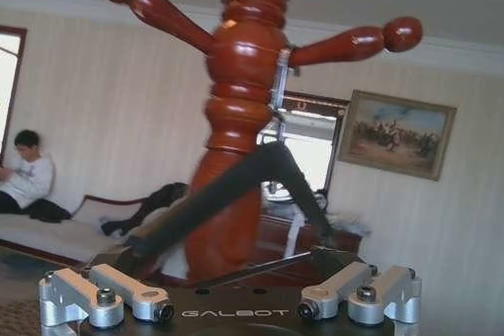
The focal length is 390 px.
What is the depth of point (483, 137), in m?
3.108
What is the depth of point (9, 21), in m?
3.889
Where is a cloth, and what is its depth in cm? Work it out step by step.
Position in the image: (28, 185)
Opposite edges: (14, 200), (49, 157)
Size in the image = √((49 - 14)² + (200 - 157)²) = 55 px
True size ≈ 51.2 cm
Depth = focal length · true size / size in the image = 390 · 51.2 / 55 = 363.1 cm
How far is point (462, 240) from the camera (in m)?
3.133
